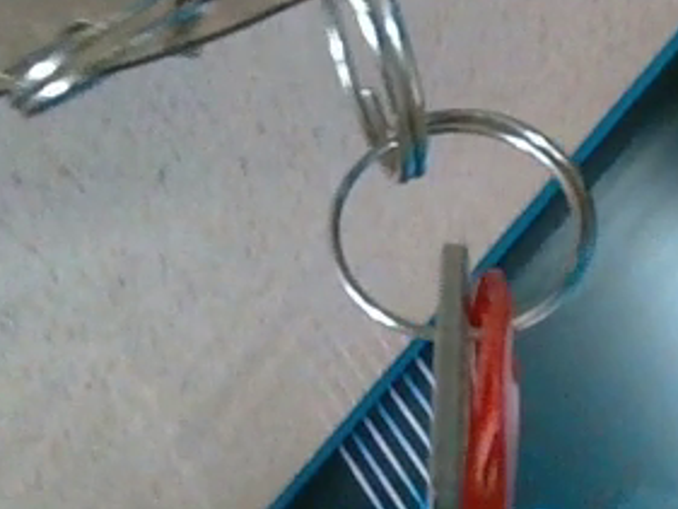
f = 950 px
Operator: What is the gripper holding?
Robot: No gripper is clearly visible, so I can't tell whether it is holding or touching anything.
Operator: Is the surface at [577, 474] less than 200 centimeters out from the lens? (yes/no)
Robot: Yes
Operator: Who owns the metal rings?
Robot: Can't tell from the photo.
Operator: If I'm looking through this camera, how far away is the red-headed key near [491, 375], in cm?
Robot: 6.6 centimeters
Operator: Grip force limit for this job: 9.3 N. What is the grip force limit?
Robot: 9.3 N.
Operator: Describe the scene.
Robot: Linked metal rings hang in front of a pale, speckled surface, with a flat grey metal piece and a red item on the largest ring. Behind them at the lower right is a dark area with a blue diagonal edge and some light stripes.
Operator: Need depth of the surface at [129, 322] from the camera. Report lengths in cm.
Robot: 48.2 centimeters
